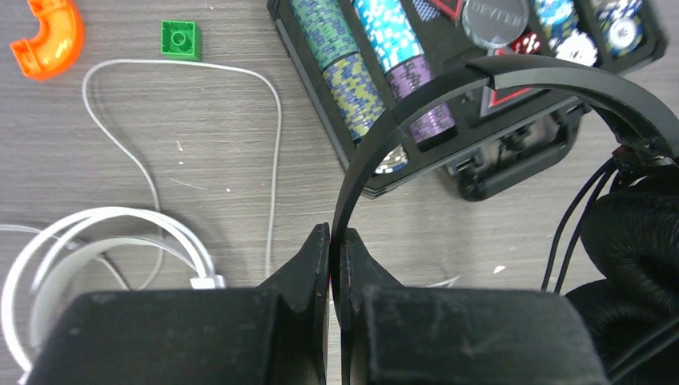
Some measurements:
Q1. At what distance from the camera does pixel (526,110) appear?
A) 1420mm
B) 678mm
C) 323mm
A1. C) 323mm

Q2. Taking depth into account, what's the distance between pixel (30,216) and pixel (112,86)?
A) 73mm
B) 158mm
C) 49mm
D) 107mm
A2. B) 158mm

Q3. Which sits closer to the camera, pixel (112,86) or pixel (182,314), in this frame?
A) pixel (112,86)
B) pixel (182,314)
A3. B) pixel (182,314)

Q4. Report the depth value at pixel (30,216).
A) 733mm
B) 169mm
C) 351mm
D) 81mm
A4. C) 351mm

Q5. Range to pixel (549,274)?
A) 367mm
B) 184mm
A5. A) 367mm

Q6. what depth is pixel (278,235) at
A) 367mm
B) 662mm
C) 1194mm
A6. A) 367mm

